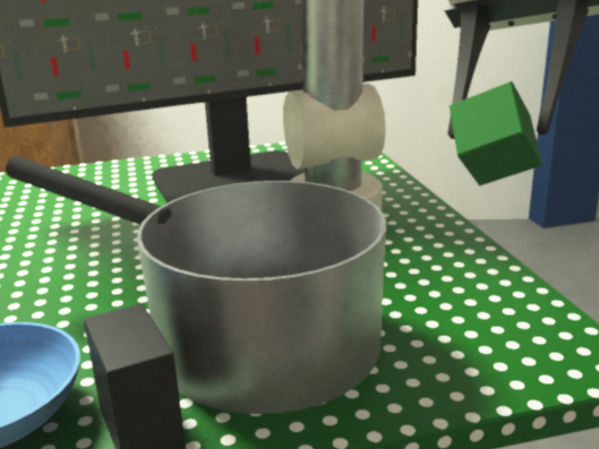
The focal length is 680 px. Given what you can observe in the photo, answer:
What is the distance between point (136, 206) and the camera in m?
0.594

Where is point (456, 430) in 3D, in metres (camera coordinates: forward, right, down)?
(0.493, 0.113, 0.148)

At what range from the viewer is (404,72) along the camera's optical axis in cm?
103.0

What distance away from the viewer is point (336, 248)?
2.104 feet

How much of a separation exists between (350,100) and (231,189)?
22.7 centimetres

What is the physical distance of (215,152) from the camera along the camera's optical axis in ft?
3.186

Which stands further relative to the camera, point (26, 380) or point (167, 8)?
point (167, 8)

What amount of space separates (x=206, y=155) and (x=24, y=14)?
37.7cm

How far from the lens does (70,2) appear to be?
0.822 m

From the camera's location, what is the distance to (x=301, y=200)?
0.644 metres

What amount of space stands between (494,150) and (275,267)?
11.01 inches

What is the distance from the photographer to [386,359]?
0.571 metres

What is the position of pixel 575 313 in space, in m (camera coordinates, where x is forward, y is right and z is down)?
(0.628, 0.252, 0.082)

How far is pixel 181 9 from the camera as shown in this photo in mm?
874

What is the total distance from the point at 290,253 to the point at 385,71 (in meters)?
0.452

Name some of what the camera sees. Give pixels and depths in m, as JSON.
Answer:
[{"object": "pot", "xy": [254, 320], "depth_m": 0.476}, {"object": "cube", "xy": [495, 135], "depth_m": 0.456}, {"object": "box", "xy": [136, 386], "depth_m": 0.439}, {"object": "monitor", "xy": [173, 45], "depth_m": 0.886}]

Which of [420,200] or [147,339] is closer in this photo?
[147,339]

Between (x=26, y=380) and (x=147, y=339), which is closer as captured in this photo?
(x=147, y=339)
